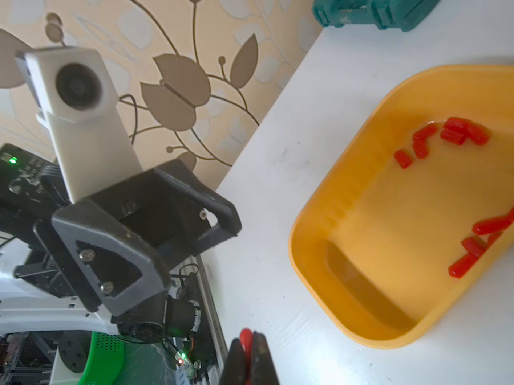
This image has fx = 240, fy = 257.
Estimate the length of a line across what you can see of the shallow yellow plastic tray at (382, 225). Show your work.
Actual span: about 17.1 cm
Opposite edges: (370, 117), (510, 245)
Span in pixels = sqrt((510 - 370)^2 + (245 - 117)^2) = 190 px
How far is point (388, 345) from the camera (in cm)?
18.9
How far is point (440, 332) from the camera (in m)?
0.218
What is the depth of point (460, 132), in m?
0.253
